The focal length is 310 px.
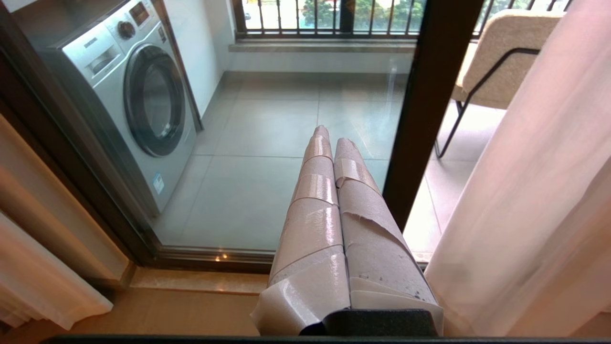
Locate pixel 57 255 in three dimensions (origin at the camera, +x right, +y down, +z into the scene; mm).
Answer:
(-716, 226, 892)

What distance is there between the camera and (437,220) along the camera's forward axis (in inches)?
58.26

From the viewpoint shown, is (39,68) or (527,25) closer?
(39,68)

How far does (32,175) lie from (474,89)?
161.4cm

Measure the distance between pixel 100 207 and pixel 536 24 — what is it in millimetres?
1554

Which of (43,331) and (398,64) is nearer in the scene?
(398,64)

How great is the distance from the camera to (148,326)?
3.787ft

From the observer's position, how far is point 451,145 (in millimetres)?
1765

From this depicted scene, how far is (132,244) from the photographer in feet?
3.299

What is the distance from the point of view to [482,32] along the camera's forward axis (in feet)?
3.895

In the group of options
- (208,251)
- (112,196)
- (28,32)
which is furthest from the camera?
(208,251)

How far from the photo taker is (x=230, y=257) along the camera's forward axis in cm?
120.2

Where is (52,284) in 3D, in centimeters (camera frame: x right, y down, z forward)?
(-67.8, 28.6, 82.5)

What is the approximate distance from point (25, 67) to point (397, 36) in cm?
66.1

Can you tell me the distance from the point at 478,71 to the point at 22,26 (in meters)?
1.501

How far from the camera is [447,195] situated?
61.53 inches

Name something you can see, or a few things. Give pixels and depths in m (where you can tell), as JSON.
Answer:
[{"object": "curtains", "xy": [534, 191]}, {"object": "chair", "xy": [501, 58], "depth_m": 1.239}]

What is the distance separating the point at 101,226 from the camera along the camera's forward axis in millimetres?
911
